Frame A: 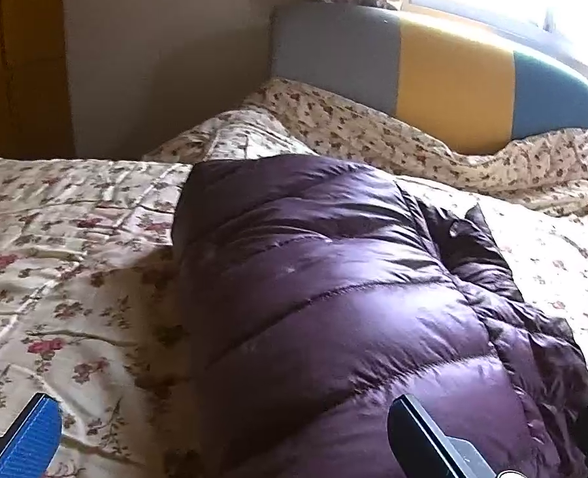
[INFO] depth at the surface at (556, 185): 1.085 m
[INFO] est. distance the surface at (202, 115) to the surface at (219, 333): 1.378 m
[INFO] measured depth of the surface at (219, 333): 0.233 m
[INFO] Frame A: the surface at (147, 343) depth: 0.304 m
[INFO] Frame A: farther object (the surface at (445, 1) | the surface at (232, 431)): the surface at (445, 1)
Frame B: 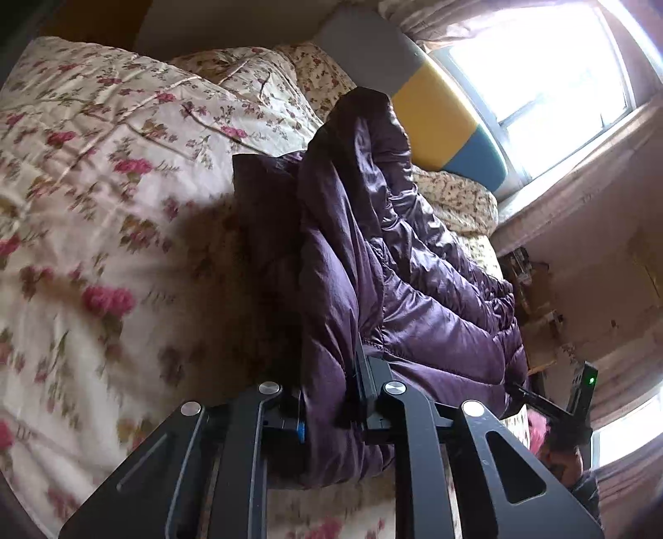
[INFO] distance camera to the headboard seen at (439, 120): 0.817 m
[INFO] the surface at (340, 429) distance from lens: 0.085 m
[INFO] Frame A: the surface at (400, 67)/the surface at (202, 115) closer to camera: the surface at (400, 67)
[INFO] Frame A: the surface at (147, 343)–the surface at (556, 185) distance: 1.275 m
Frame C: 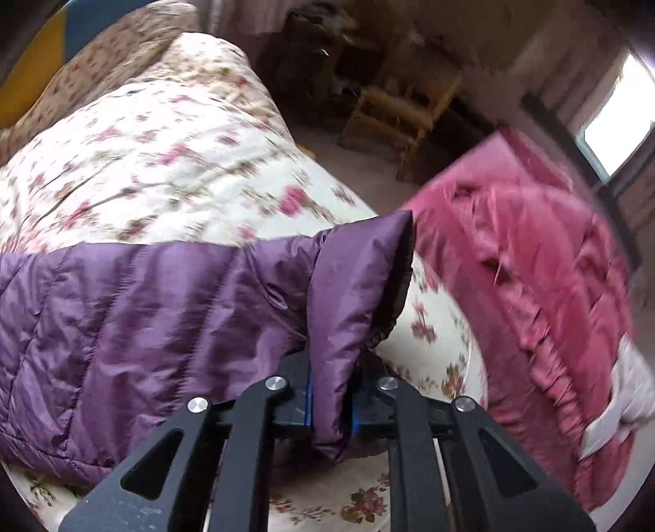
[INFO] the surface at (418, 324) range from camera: 0.173 m
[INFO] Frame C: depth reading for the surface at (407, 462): 0.043 m
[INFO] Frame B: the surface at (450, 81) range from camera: 0.741 m
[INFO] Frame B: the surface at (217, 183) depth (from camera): 0.188 m
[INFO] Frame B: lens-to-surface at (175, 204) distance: 0.151 m
